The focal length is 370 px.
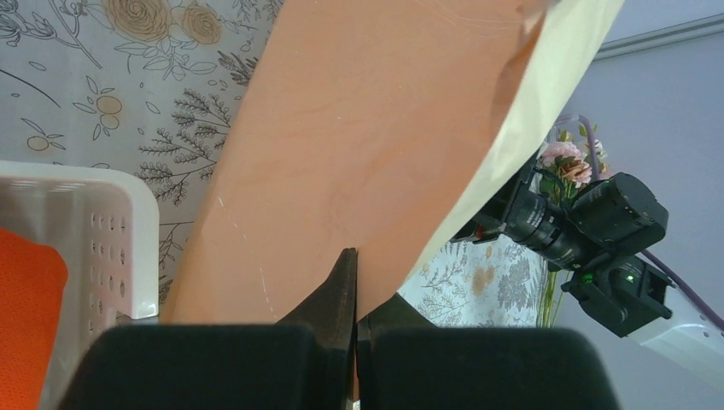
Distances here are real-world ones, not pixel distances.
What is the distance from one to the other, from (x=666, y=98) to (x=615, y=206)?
2.074ft

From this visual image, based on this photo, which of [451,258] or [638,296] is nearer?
[638,296]

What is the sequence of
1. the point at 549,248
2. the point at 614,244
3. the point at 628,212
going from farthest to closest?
the point at 549,248, the point at 614,244, the point at 628,212

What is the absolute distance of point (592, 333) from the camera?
33.59 inches

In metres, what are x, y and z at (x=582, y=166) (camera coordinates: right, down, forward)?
(0.432, -0.085, 0.719)

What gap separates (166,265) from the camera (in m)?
0.247

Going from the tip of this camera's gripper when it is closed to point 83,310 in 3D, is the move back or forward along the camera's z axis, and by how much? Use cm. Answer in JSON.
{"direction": "forward", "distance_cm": 5.5}

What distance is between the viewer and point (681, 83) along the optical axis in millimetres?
750

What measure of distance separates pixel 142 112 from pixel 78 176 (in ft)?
0.353

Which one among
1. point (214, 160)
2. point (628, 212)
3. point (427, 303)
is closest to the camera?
point (214, 160)

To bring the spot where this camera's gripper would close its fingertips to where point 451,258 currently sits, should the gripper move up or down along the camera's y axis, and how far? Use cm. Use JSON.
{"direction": "down", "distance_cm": 5.0}

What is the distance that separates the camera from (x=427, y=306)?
1.563 feet

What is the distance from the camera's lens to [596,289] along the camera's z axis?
1.238 ft

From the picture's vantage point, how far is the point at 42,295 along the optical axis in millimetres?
154

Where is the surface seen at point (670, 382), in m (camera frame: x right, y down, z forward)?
(0.639, 0.360, 0.757)

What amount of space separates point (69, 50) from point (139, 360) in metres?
0.252

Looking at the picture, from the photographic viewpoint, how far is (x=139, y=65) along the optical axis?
23.3 centimetres

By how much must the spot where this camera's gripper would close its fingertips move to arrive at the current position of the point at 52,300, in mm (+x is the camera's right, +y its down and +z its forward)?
(-134, 21, 10)

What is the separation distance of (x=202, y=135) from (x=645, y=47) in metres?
0.946

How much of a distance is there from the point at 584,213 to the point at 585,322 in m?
0.642

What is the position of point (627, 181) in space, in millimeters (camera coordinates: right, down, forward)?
(254, -27, 351)

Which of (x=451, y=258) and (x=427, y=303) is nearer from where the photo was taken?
(x=427, y=303)

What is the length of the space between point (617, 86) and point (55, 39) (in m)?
0.990

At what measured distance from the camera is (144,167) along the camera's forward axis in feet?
0.774

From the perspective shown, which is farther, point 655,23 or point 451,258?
point 655,23

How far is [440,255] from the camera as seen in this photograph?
496 millimetres

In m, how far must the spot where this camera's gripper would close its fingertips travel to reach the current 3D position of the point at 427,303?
0.353
